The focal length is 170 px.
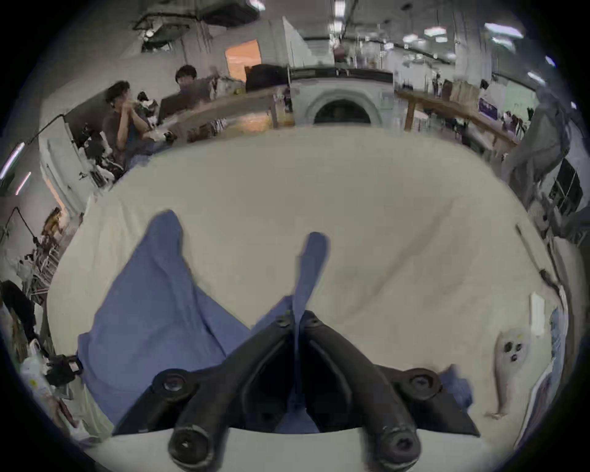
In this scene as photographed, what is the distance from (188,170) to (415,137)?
0.856 m

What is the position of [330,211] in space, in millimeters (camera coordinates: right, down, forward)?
(57, -40, 275)

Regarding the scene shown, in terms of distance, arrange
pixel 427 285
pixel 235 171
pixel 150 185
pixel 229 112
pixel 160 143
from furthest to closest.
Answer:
pixel 160 143
pixel 229 112
pixel 150 185
pixel 235 171
pixel 427 285

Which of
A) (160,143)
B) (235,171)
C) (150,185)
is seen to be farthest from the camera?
(160,143)

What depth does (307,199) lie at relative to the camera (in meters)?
0.301

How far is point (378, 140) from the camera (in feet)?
1.584

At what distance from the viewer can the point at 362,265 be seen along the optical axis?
0.207m

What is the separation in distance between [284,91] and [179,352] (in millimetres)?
1066

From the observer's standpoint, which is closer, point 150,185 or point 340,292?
point 340,292

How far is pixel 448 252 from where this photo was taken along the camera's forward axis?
0.196 m

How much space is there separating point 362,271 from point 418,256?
90 mm

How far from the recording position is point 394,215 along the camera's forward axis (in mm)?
256

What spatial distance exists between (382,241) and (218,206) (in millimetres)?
299

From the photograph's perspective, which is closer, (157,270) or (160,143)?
(157,270)

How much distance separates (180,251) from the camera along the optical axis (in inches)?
9.94

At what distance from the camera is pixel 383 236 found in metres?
0.232

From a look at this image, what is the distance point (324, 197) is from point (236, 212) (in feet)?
0.522

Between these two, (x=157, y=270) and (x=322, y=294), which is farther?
(x=157, y=270)

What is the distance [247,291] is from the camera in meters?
0.203

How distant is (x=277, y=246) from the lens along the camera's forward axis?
0.242 meters

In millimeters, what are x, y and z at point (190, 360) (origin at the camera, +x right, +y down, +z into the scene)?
(-119, 142, 142)

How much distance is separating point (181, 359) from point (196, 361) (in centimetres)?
2.2

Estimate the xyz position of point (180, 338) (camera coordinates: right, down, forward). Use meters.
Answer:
(-0.138, 0.124, 0.158)
